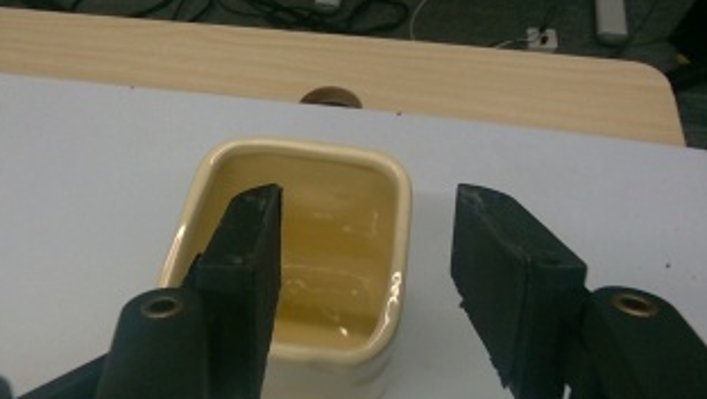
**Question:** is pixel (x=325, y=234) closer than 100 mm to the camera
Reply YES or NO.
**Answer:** NO

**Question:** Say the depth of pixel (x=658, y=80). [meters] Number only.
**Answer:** 0.386

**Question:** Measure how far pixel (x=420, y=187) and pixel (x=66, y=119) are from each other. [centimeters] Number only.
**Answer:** 26.1

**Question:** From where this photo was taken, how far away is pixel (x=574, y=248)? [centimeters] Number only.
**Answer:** 28.7

